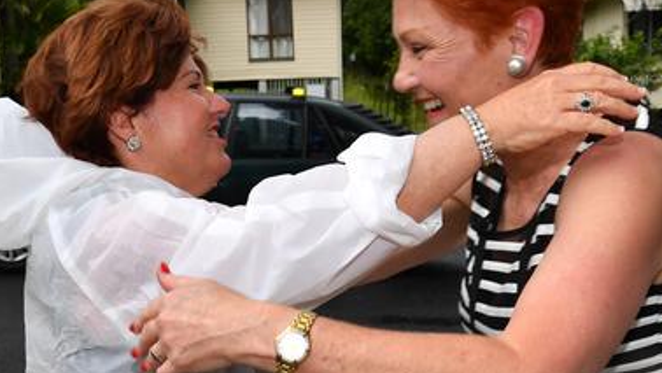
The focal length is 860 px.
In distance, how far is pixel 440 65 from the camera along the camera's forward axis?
158 centimetres

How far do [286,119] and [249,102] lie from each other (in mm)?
398

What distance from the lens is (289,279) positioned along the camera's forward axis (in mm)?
1367

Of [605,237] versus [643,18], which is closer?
[605,237]

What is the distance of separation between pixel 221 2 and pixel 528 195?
22089 millimetres

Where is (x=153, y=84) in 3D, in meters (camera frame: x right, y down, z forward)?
(-0.36, -0.21, 1.74)

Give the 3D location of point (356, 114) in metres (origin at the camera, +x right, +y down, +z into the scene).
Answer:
(0.24, -0.69, 8.30)

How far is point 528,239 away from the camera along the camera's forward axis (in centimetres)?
153

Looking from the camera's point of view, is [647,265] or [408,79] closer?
[647,265]

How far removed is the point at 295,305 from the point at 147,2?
0.74 metres

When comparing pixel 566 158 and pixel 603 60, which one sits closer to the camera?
pixel 566 158

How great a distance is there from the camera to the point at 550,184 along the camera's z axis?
1532 millimetres

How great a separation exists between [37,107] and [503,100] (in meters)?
0.96

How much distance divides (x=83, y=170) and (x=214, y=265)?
0.37 metres

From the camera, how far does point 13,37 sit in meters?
18.6

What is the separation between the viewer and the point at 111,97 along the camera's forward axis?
1698 millimetres

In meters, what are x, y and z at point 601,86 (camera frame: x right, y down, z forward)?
(0.40, -0.15, 1.29)

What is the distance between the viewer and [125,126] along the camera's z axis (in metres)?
1.73

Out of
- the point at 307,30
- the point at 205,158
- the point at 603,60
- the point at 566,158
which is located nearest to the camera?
the point at 566,158

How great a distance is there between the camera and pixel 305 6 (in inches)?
896

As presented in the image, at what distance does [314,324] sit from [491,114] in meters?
0.42

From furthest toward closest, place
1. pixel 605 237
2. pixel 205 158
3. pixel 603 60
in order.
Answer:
pixel 603 60 > pixel 205 158 > pixel 605 237

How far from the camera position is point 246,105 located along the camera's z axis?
8.21 meters
